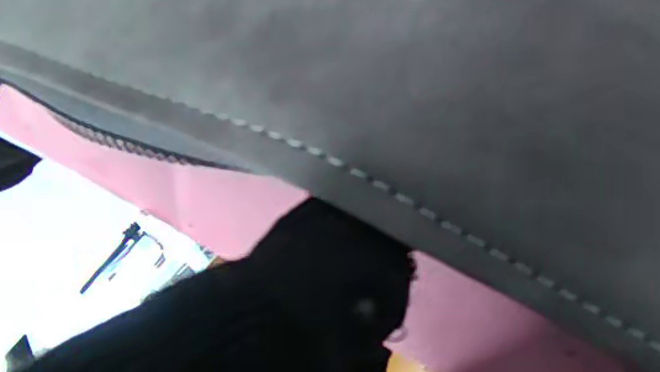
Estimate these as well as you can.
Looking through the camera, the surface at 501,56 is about 10 cm away.
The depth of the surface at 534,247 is 9 cm.
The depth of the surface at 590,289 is 9 cm.
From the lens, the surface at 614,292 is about 9 cm away.
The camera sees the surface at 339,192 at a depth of 10 cm.
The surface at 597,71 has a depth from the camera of 10 cm.
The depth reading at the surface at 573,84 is 10 cm.
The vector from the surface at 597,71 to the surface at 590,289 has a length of 3 cm.
